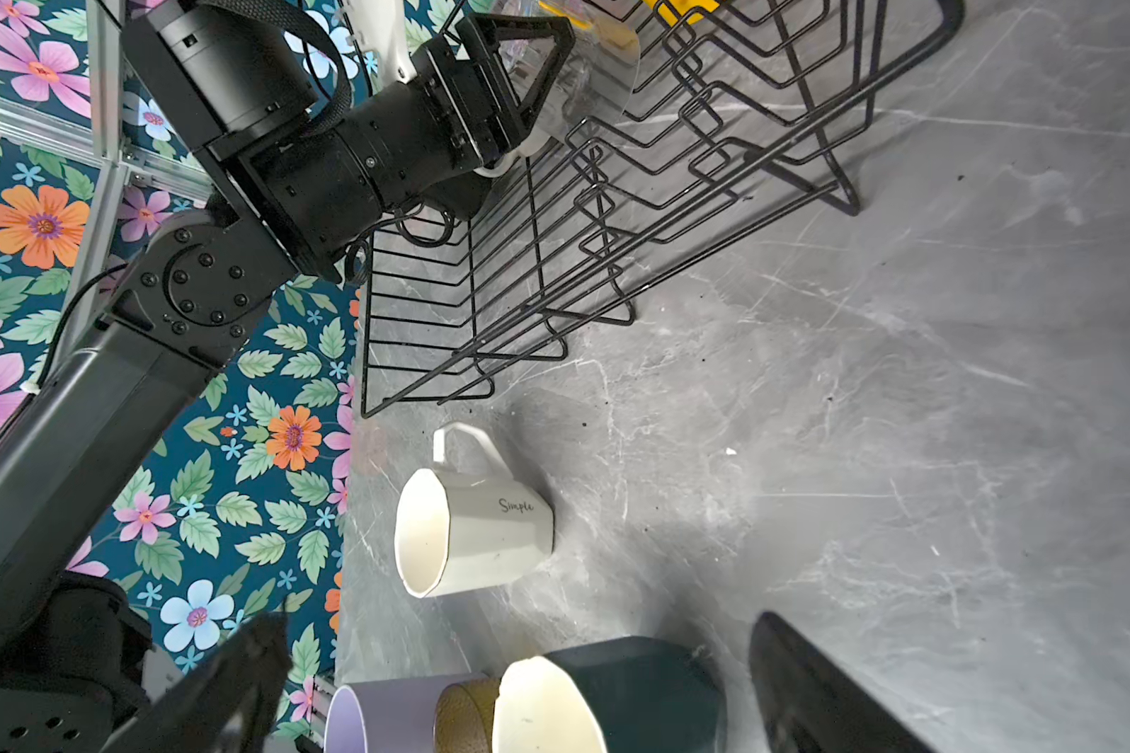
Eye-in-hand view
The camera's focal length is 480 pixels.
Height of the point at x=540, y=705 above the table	9 cm
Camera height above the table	29 cm
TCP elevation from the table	22 cm
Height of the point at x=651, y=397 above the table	0 cm
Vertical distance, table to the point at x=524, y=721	9 cm
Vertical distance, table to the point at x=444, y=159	17 cm
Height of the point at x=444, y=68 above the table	19 cm
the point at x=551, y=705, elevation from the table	8 cm
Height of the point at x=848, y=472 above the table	0 cm
